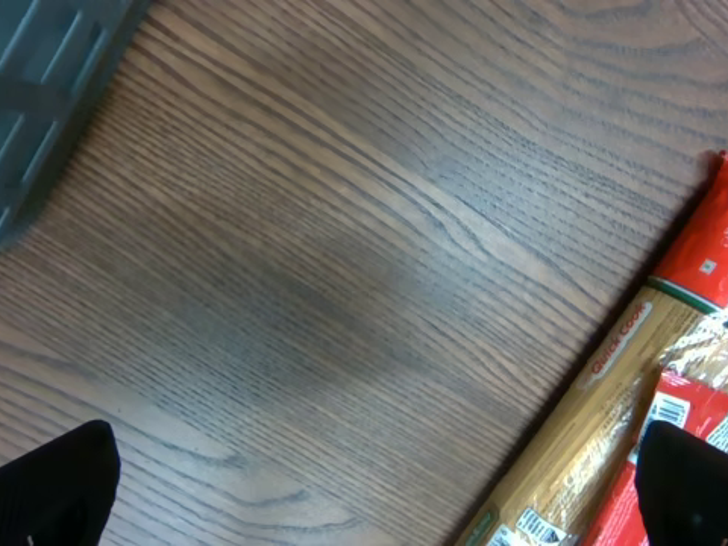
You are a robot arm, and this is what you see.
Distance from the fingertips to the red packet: 17.7 centimeters.
